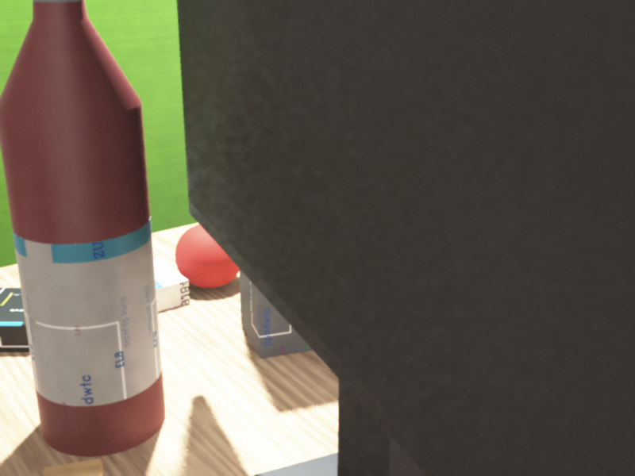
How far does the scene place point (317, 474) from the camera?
20.06 inches

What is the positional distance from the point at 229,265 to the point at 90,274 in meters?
0.29

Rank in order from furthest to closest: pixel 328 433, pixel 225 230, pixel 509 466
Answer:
pixel 328 433
pixel 225 230
pixel 509 466

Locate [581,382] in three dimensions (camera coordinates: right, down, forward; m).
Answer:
(0.073, 0.040, 0.221)

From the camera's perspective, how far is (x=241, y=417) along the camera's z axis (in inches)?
23.10

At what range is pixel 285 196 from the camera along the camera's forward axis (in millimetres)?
413

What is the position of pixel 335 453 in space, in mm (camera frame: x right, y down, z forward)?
(12, 143, 530)

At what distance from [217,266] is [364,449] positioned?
1.329ft

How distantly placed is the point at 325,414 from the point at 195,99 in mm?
247

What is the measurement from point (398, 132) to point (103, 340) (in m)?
0.30

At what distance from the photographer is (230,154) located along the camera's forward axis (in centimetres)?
49.1

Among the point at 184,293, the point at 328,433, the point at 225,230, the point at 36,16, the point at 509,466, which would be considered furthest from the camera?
the point at 184,293

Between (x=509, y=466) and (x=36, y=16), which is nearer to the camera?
(x=509, y=466)

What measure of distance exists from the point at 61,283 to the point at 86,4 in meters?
0.57

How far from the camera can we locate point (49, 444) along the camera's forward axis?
553 mm

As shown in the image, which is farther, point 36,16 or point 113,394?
point 113,394

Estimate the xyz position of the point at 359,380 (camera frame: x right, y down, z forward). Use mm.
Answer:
(19, 64, 360)

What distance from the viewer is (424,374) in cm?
30.3

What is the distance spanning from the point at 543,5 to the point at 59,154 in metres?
0.33

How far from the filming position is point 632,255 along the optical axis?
0.20m

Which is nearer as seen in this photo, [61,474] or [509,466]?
[509,466]

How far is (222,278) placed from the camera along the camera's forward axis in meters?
0.78

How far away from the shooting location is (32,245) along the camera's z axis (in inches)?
19.40
